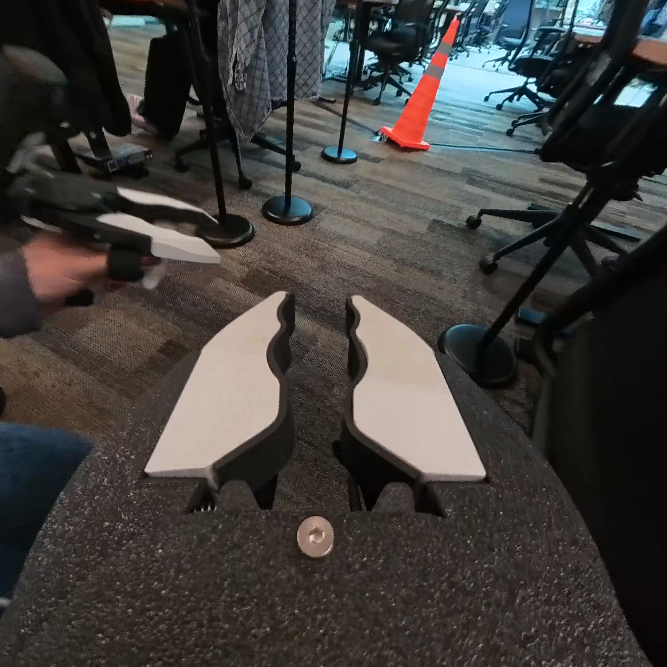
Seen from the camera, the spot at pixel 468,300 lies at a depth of 1196 mm.
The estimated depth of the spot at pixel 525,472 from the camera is 66 mm.
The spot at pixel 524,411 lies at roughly 905 mm from the camera.
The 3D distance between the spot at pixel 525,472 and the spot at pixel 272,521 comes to 51 mm.
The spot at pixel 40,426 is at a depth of 689 mm.
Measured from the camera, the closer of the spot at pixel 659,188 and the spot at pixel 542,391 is the spot at pixel 542,391.
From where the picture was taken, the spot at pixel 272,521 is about 52 mm away.
